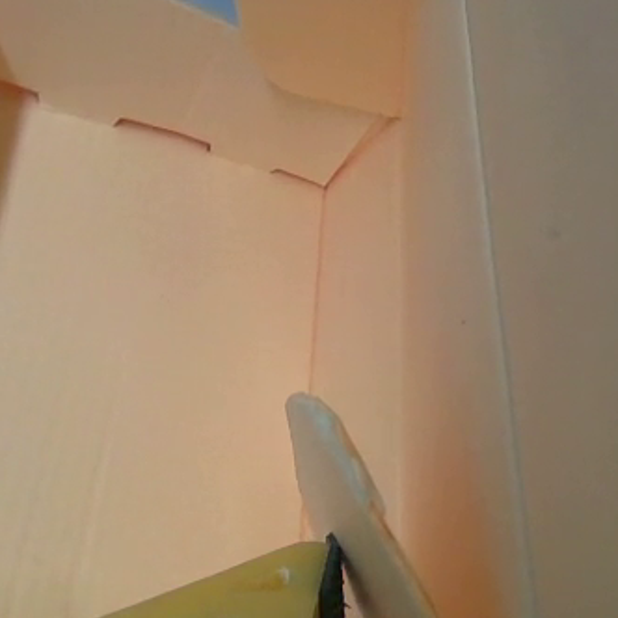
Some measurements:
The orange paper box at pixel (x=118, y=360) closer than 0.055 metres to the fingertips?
No.

